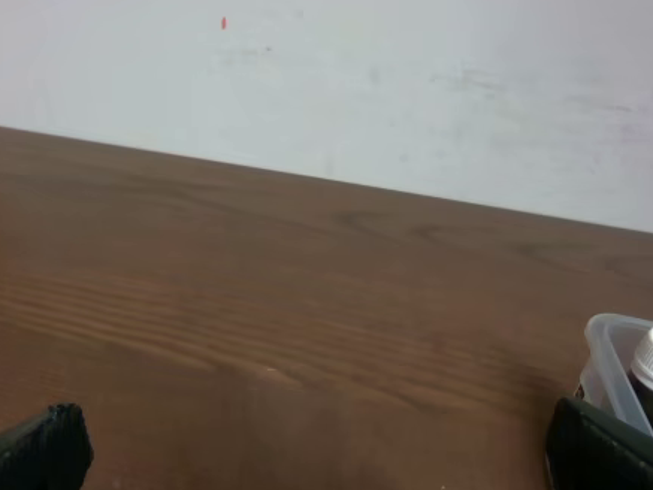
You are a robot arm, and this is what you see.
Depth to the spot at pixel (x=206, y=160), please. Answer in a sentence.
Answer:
That's 25.1 inches.
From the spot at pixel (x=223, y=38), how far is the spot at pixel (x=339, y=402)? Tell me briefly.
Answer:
Just about 17.4 inches.
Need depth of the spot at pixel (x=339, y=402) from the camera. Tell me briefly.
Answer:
12.3 inches, roughly.
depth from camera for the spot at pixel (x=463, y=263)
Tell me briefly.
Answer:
Somewhere near 19.3 inches.
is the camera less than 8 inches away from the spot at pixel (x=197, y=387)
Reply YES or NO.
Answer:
NO
